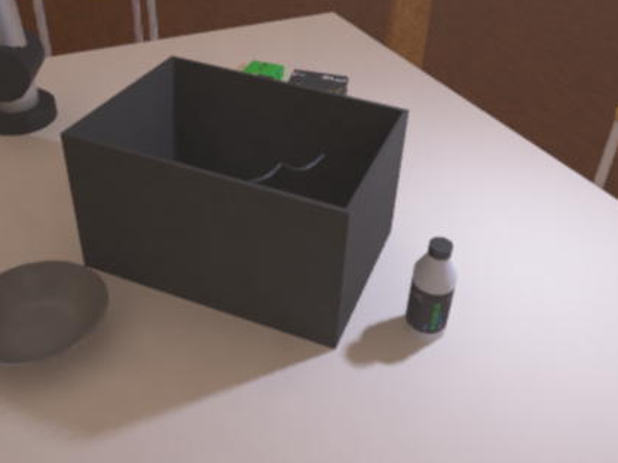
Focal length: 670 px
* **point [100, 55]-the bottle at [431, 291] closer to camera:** The bottle at [431, 291].
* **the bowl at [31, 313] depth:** 889 mm.
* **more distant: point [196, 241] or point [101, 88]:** Point [101, 88].
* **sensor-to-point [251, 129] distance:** 1035 mm.
